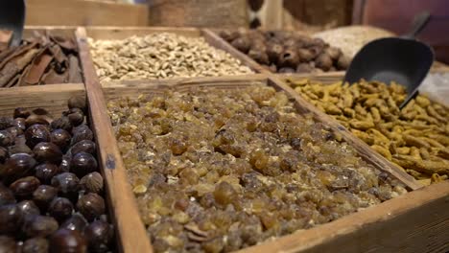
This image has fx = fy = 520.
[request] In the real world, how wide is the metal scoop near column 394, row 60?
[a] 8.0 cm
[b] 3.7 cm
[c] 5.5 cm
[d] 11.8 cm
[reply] d
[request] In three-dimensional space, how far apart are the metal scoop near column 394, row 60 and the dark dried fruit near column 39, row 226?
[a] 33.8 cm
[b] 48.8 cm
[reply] b
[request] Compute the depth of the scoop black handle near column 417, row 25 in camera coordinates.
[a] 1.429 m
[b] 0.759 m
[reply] b
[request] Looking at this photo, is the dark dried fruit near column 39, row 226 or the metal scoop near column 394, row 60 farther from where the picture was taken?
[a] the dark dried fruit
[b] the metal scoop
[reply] b
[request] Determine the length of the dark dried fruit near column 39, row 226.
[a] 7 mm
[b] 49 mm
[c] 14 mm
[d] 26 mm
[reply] d
